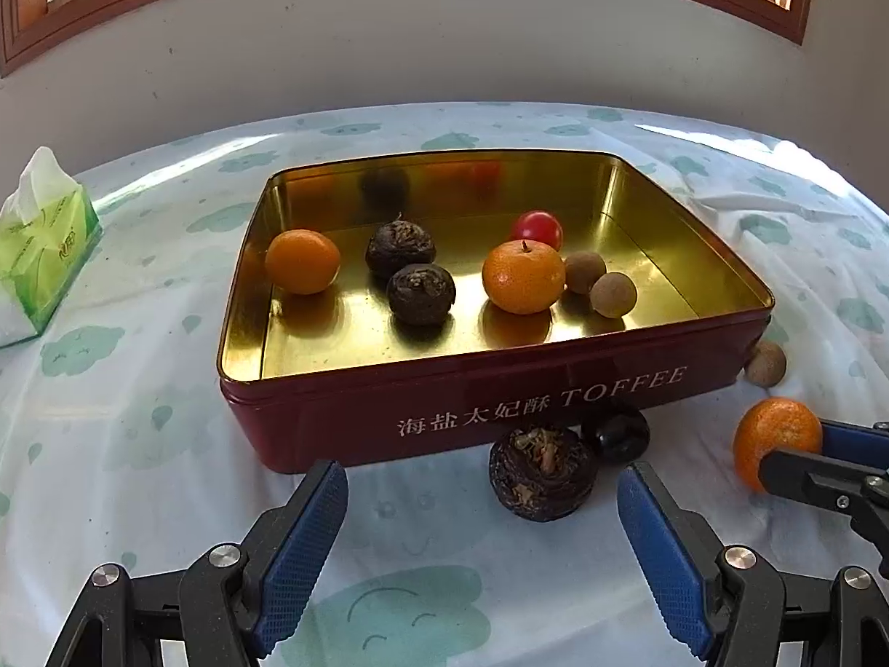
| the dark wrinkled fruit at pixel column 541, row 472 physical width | 4 centimetres |
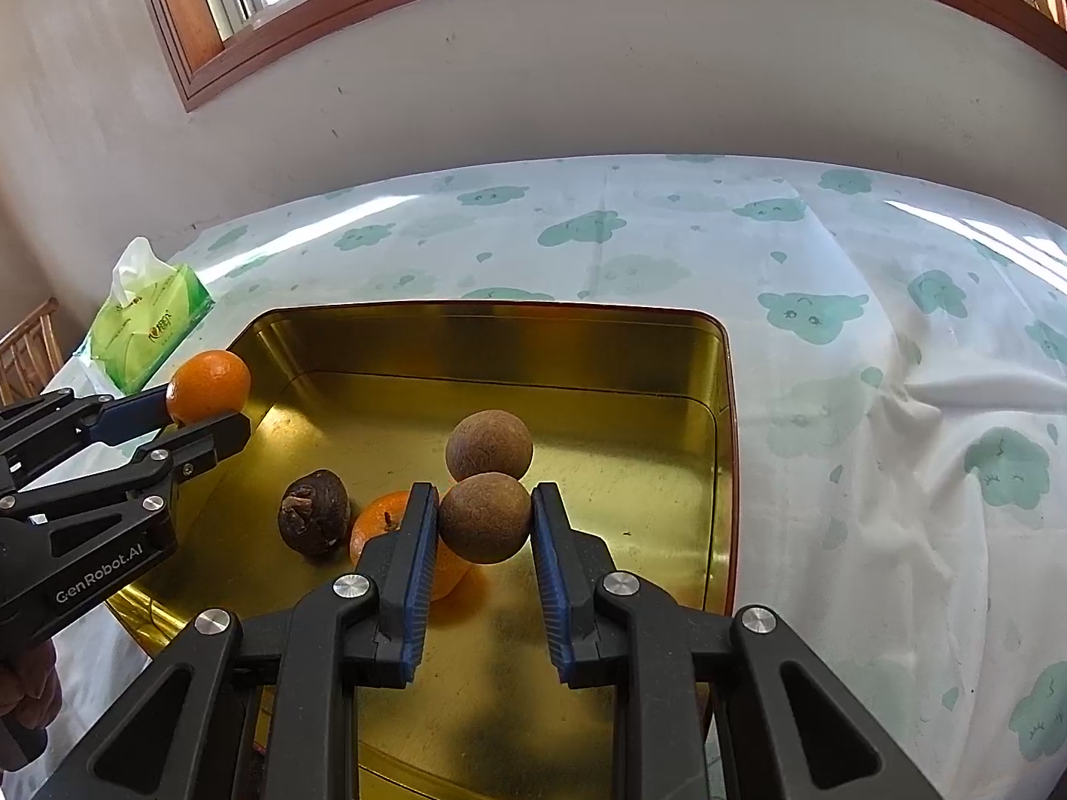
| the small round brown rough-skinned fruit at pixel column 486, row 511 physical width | 2 centimetres |
